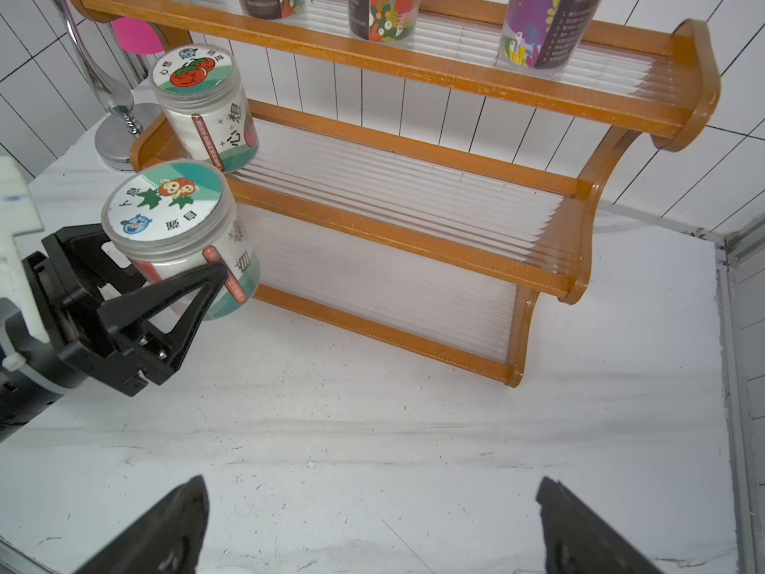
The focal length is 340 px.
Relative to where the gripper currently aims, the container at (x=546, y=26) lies 0.11 m right and 0.14 m up.
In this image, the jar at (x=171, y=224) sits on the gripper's left.
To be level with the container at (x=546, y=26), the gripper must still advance 0.22 m.
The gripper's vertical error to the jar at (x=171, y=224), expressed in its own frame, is 0.03 m up.
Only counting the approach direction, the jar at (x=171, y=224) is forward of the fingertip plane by 0.16 m.
